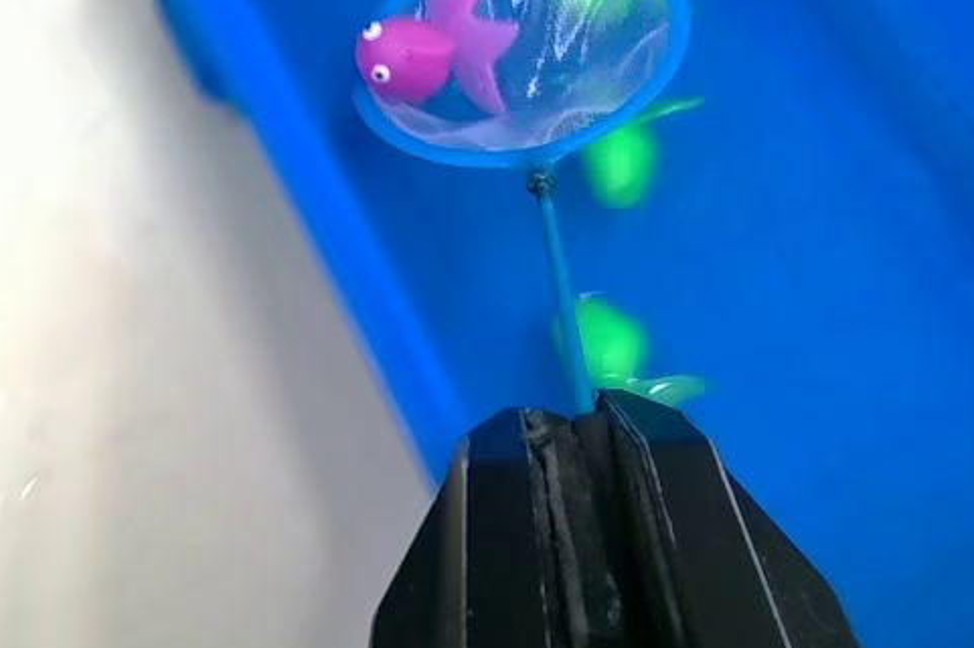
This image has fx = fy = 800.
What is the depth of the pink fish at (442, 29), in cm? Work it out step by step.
Physical size ≈ 2.8 cm
Edges: (385, 20), (513, 41)
Size in the image = sqrt((513 - 385)^2 + (41 - 20)^2) = 130 px
Depth = focal length * physical size / size in the image = 800 * 2.8 / 130 = 17.2 cm
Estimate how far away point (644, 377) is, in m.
0.178
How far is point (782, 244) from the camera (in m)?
0.191
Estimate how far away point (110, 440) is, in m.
0.181
